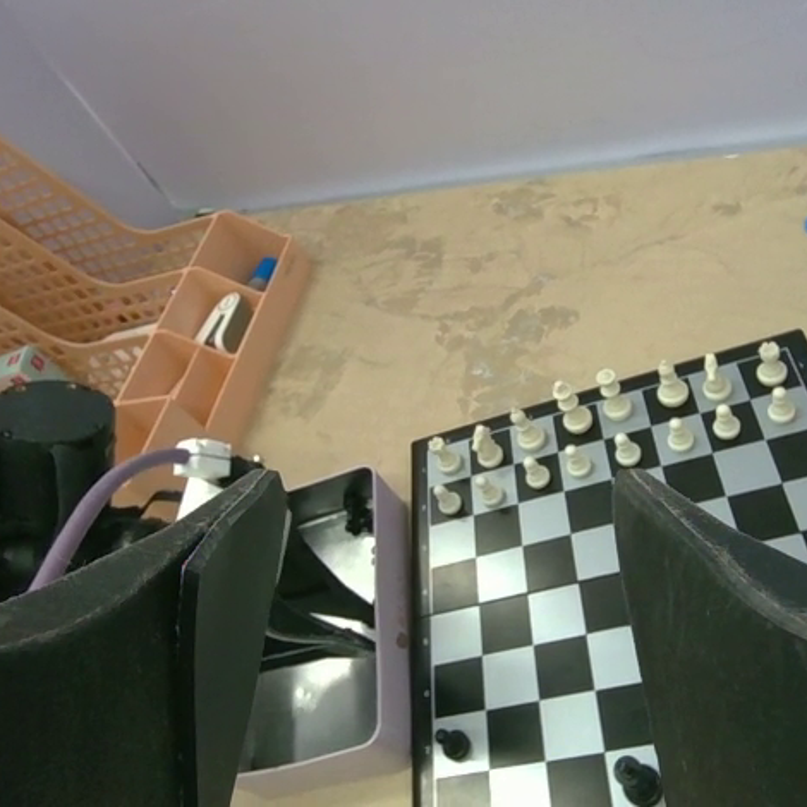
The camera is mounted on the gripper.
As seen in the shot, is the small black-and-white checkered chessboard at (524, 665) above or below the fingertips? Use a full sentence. In the shot, the small black-and-white checkered chessboard at (524, 665) is below the fingertips.
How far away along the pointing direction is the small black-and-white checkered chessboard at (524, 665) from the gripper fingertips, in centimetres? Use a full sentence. Projected onto the approach axis, the distance from the fingertips to the small black-and-white checkered chessboard at (524, 665) comes to 6.8 cm.
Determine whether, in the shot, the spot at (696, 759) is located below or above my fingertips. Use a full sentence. The spot at (696, 759) appears below the fingertips in the shot.
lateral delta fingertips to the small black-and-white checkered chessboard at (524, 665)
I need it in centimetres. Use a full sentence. I need to move sideways to line up with the small black-and-white checkered chessboard at (524, 665), and the move is 4.1 cm right.
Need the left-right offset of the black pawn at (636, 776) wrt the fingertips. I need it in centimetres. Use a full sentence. Laterally, the black pawn at (636, 776) lies away from the gripper tips by 8.8 cm right.
